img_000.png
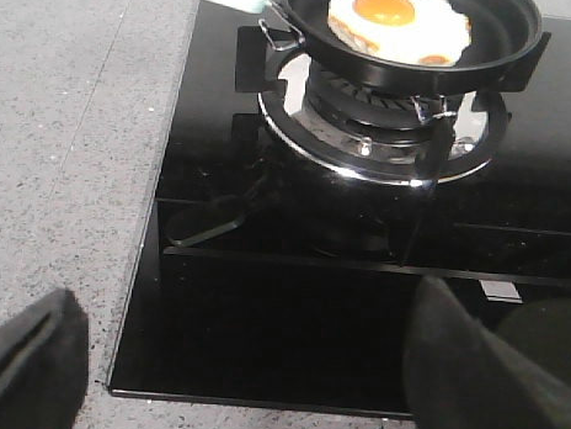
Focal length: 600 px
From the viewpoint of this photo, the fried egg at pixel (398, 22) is thirty-eight centimetres away.
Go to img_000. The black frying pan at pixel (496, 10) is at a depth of forty-one centimetres.
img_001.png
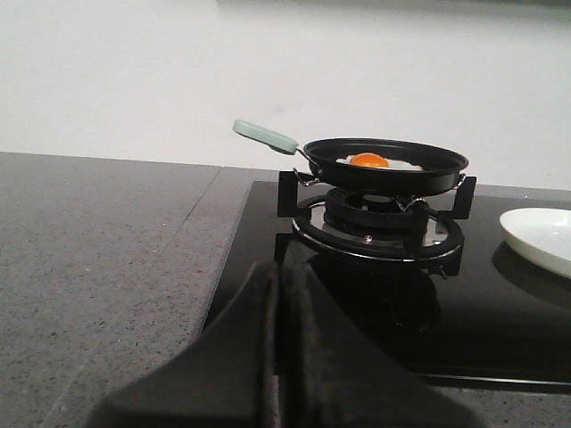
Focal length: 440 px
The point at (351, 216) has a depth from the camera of forty-three centimetres.
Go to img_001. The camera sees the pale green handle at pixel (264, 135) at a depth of forty centimetres.
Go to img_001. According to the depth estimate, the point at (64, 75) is seventy centimetres from the camera.
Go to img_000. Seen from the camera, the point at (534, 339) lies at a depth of thirty centimetres.
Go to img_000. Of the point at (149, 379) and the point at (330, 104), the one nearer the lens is the point at (149, 379).
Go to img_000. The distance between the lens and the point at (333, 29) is thirty-nine centimetres.
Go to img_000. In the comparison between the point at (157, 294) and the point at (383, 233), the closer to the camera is the point at (157, 294).
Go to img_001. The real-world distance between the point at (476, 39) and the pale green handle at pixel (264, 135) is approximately forty-six centimetres.
